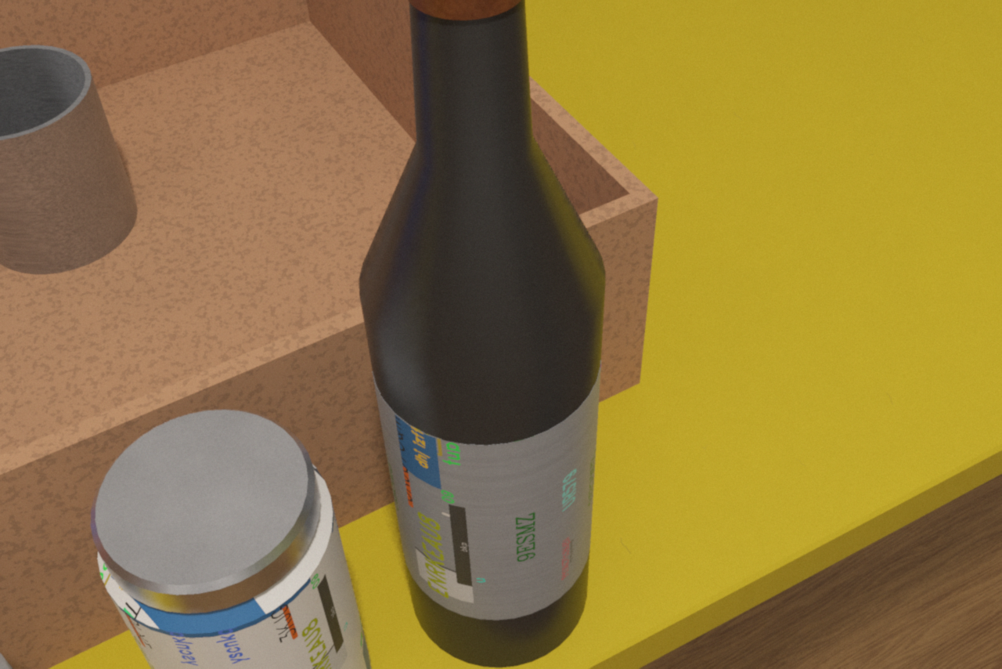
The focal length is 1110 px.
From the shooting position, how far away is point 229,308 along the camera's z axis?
0.593 meters

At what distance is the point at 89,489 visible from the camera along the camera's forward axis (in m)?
0.405

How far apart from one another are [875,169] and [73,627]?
1.632ft

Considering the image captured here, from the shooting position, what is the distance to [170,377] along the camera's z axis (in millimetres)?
561

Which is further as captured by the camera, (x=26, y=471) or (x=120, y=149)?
(x=120, y=149)

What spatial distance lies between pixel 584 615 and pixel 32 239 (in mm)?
355

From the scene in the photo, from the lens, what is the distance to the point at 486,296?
30.8cm

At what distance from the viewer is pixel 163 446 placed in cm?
36.0

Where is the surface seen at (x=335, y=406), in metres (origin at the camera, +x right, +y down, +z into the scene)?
(-0.066, 0.029, 0.446)

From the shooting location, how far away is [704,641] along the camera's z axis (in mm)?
1425

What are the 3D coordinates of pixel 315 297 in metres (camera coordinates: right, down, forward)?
(-0.100, -0.020, 0.597)

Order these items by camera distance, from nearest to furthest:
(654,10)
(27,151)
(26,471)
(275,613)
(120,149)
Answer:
(275,613), (26,471), (27,151), (120,149), (654,10)

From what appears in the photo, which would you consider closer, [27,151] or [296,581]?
[296,581]

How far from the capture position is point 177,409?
40.1 cm

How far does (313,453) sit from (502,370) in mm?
163

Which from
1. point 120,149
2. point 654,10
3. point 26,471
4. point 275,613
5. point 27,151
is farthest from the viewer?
point 654,10

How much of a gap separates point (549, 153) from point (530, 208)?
225mm

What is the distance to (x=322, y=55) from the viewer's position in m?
0.754

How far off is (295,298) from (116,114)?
0.217 m

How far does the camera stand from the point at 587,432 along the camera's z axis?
14.58 inches

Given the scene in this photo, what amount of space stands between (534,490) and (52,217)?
0.352m

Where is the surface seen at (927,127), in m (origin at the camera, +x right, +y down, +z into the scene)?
(0.263, -0.128, 0.687)
